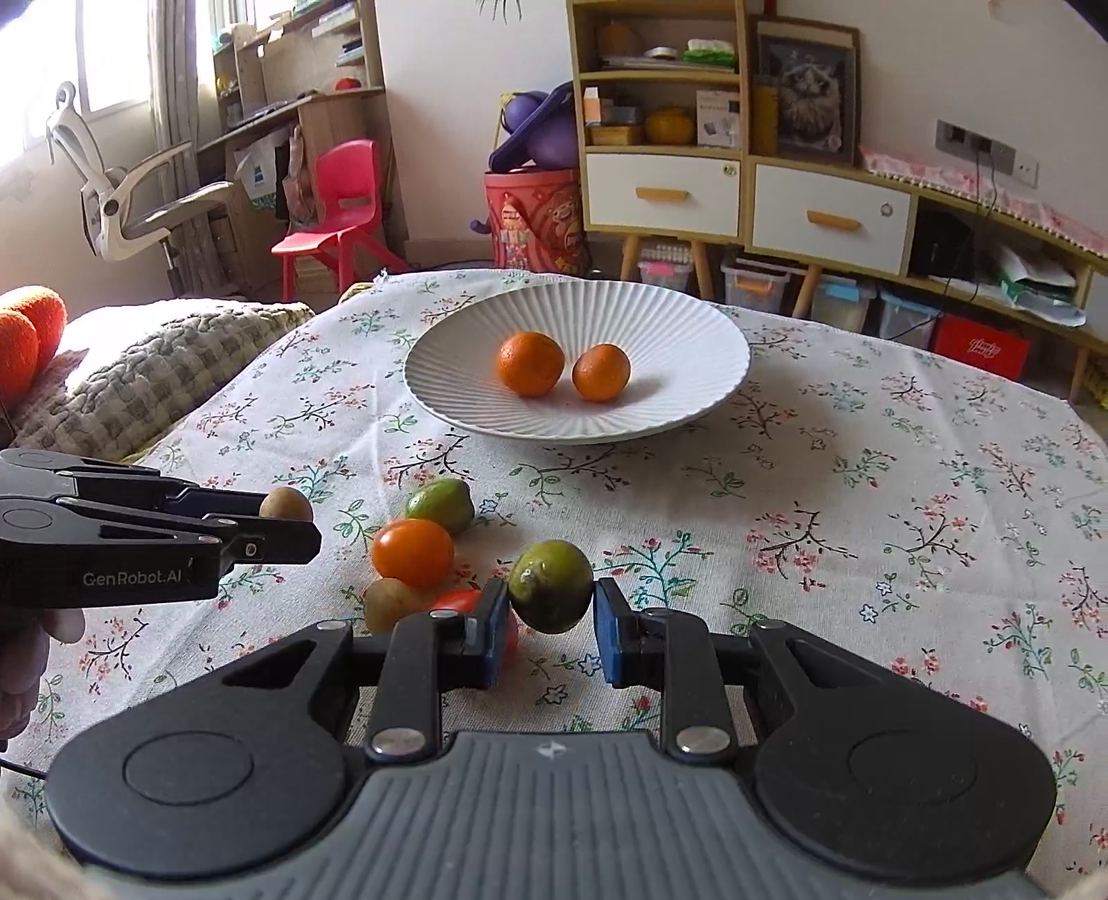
* **viewer distance to the white ribbed plate:** 0.31 metres
* **required jaw opening for the large orange mandarin at pixel [528, 361]:** 0.04 metres
* **3D distance between the white ribbed plate at pixel [690, 357] and the large orange mandarin at pixel [528, 361]:** 0.10 metres
* **front-most of the green fruit at pixel [552, 576], the large orange mandarin at pixel [528, 361]:** The green fruit
